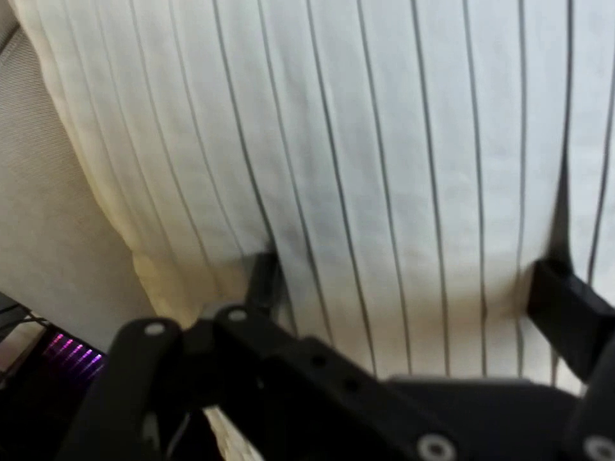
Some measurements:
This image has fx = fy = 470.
Ranking the small pillow seen at (381, 154) and the spot at pixel (439, 425) by depth, the farther comes out as the small pillow seen at (381, 154).
In this photo, of the spot at pixel (580, 222) and the spot at pixel (278, 343), the more distant one is the spot at pixel (580, 222).
In the real scene, the spot at pixel (200, 212) and the spot at pixel (580, 222) are separated by five inches, point to point.
From the viewpoint of this photo, the spot at pixel (500, 61) is five inches away.
Relative to the camera, the spot at pixel (348, 258) sits at a depth of six inches.
In camera coordinates, the spot at pixel (421, 239) has a depth of six inches.
Measured from the camera, the spot at pixel (200, 212) is six inches away.
